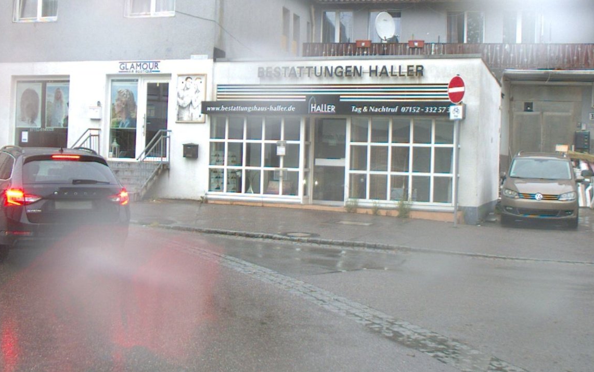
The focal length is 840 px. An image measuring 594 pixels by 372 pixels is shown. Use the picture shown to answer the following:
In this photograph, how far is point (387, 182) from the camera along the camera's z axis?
21.3 m

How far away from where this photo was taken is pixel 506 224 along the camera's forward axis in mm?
20595

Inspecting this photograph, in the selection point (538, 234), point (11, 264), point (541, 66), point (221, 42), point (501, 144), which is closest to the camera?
point (11, 264)

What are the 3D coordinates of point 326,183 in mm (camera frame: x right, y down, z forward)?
(947, -75, 26545)

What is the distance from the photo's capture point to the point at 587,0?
2968cm

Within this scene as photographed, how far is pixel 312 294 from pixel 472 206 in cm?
1135

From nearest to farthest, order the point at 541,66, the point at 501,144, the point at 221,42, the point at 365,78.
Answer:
the point at 365,78
the point at 221,42
the point at 501,144
the point at 541,66

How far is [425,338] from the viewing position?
7.28 m

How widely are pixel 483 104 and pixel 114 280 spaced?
12469 millimetres

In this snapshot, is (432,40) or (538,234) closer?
(538,234)

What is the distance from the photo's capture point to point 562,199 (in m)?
19.8

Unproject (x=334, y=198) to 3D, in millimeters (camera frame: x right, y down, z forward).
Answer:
(1083, 355, 24563)

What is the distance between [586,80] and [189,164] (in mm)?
15294

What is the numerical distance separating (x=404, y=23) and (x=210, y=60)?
425 inches

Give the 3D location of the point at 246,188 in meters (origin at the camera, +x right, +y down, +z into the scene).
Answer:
(-1.30, 0.07, 21.84)

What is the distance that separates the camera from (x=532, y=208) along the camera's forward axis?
19.9 metres

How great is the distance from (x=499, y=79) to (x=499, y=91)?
35cm

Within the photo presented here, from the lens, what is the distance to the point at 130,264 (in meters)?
11.1

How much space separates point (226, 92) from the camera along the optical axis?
22737 mm

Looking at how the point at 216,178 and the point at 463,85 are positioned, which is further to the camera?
the point at 216,178

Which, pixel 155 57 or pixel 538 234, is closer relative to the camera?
pixel 538 234

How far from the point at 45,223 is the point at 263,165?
11570mm

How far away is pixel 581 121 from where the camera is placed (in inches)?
1181
